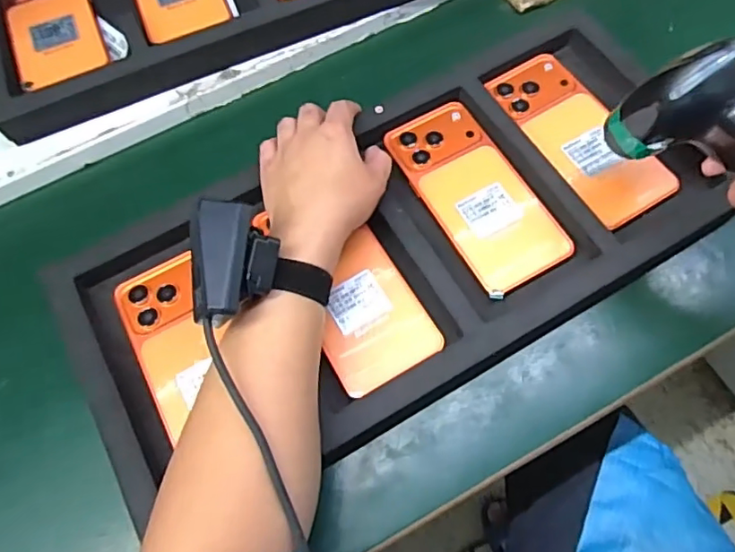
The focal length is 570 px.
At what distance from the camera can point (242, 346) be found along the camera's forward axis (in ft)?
1.09

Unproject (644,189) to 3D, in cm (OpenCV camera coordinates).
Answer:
(21.5, -6.7, 44.2)

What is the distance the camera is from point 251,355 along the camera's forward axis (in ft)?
1.07

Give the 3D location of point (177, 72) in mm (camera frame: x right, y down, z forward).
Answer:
(-163, -175, 491)

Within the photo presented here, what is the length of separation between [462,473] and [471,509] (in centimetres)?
74.9

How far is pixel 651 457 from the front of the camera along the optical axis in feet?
1.91

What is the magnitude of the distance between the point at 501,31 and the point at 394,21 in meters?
0.10

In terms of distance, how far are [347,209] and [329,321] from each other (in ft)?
0.27

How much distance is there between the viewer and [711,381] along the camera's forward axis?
1.10m

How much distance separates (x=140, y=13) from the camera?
50.8cm

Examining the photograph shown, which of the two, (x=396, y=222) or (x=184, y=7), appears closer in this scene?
(x=396, y=222)

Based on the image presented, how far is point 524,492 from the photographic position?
2.108ft

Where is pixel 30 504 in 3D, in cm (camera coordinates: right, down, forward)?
(-40.0, 27.2, 67.9)

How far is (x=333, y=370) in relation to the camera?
39.1cm

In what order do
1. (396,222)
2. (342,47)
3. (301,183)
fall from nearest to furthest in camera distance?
(301,183) → (396,222) → (342,47)

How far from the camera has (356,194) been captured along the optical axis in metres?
0.38

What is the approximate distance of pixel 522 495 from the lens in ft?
2.11

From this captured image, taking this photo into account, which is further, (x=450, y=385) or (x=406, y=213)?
(x=406, y=213)

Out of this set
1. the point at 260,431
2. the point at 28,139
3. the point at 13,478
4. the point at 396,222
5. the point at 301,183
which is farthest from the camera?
the point at 13,478

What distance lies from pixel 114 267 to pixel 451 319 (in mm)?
256

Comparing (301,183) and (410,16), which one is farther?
(410,16)

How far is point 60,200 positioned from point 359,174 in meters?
0.28

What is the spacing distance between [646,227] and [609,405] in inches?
5.24
